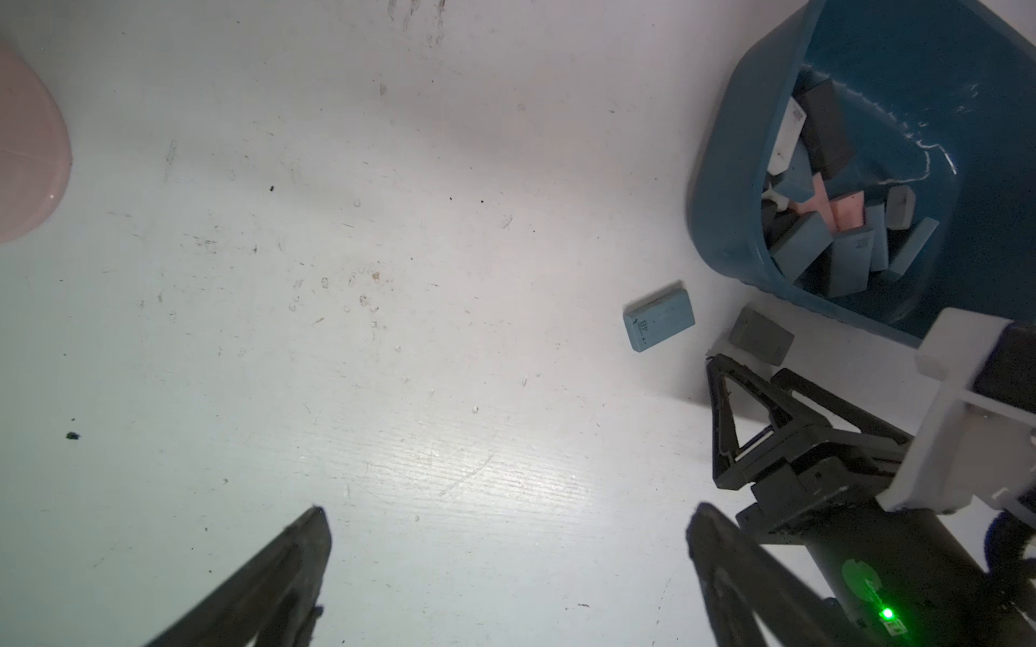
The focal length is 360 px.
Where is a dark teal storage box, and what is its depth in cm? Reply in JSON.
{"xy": [929, 66], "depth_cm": 21.8}
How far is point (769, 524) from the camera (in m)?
0.19
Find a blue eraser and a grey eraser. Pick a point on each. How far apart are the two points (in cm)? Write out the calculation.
Blue eraser: pixel (663, 317), depth ≈ 24.0 cm
Grey eraser: pixel (757, 335), depth ≈ 25.9 cm
Offset in the image plane ≈ 7.6 cm
Depth offset = 25.9 − 24.0 = 1.9 cm
Distance = √(offset in the image plane² + depth offset²) = √(7.6² + 1.9²) = 7.8 cm
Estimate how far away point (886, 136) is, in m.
0.26
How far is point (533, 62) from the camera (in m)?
0.21
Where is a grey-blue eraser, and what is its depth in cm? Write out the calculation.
Location: (854, 243)
Edge pixels: (845, 295), (853, 228)
Size in the image = √((853 − 845)² + (295 − 228)²) = 67 px
True size ≈ 4.5 cm
Depth = focal length × true size / size in the image = 360 × 4.5 / 67 = 24.2 cm
